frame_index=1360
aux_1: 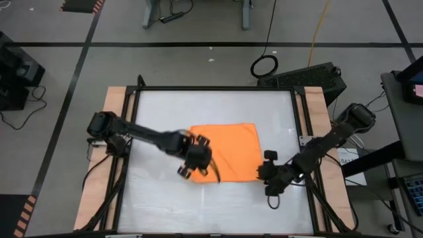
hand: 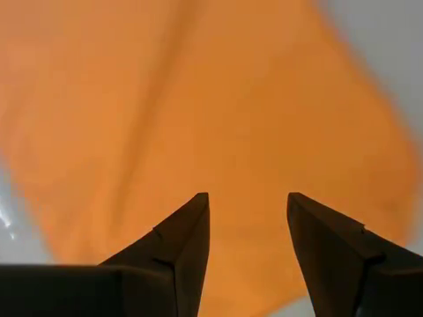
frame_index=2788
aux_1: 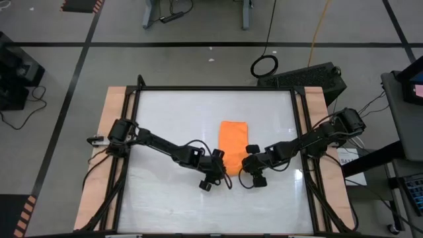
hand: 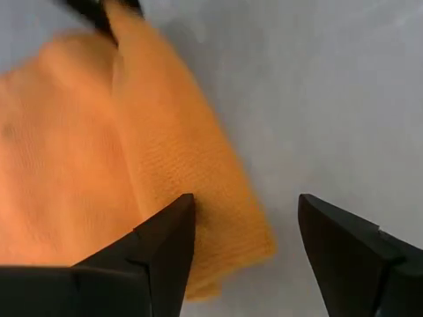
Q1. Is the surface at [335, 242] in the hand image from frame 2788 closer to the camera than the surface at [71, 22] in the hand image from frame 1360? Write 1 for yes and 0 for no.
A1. 1

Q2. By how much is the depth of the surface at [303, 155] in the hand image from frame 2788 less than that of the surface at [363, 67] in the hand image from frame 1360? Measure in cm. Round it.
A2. 4cm

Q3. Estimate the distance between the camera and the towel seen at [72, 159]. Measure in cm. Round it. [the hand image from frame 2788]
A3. Approximately 15cm

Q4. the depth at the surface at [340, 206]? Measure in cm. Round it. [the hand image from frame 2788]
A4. Approximately 13cm

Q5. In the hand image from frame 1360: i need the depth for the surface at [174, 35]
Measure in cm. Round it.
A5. Approximately 21cm

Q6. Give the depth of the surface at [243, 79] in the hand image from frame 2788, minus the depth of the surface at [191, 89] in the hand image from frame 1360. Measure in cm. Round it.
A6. -6cm

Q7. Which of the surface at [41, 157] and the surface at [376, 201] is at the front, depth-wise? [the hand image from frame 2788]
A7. The surface at [376, 201]

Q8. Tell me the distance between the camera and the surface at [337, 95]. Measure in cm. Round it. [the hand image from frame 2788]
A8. Approximately 14cm

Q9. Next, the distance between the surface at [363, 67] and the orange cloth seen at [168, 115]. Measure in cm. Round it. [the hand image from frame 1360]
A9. Approximately 14cm

